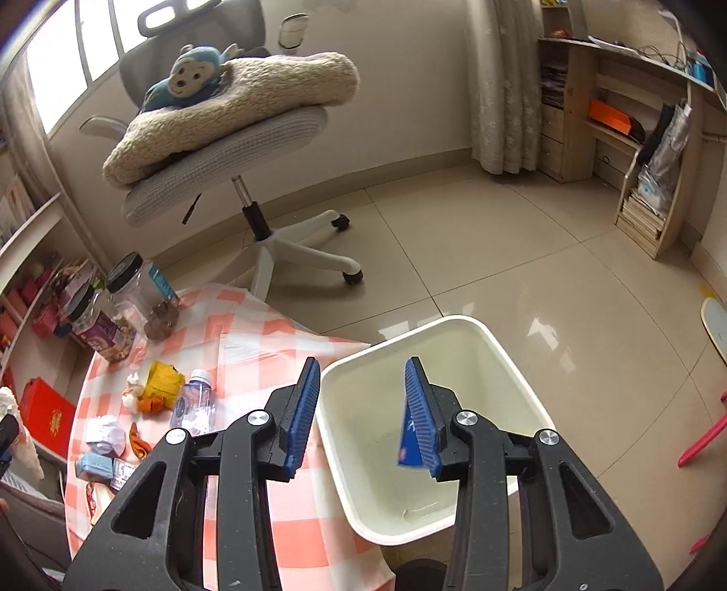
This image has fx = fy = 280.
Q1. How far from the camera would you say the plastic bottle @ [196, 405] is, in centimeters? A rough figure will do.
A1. ~28 cm

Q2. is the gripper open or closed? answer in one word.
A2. open

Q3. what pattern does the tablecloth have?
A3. it has a checkered pattern in pinkish-orange and white.

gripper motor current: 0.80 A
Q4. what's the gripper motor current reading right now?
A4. the gripper motor current is 0.80 A.

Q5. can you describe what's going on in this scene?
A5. a gripper is hovering over a table with a checkered cloth and a pale, open bin beside it. the table holds jars, a bottle and some crumpled odds and ends. behind it there's an office chair with a plush toy on it, a tiled floor and a wooden desk in the corner.

